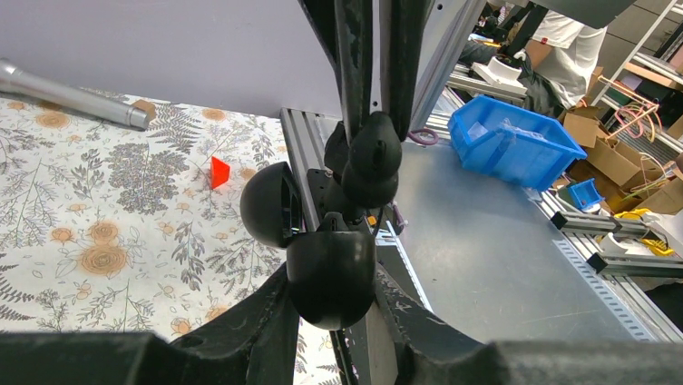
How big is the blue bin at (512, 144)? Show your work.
Real size ≈ 26.3 cm
Opposite edges: (448, 123), (569, 163)
Size in pixels = √((569 − 448)² + (163 − 123)²) = 127 px
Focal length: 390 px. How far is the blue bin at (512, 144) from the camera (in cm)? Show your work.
Depth = focal length × real size / size in pixels = 390 × 26.3 / 127 = 80.8 cm
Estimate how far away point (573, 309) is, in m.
0.584
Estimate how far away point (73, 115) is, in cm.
57.2
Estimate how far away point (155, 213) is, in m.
0.477
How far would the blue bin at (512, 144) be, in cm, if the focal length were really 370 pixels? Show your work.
Depth = focal length × real size / size in pixels = 370 × 26.3 / 127 = 76.6 cm
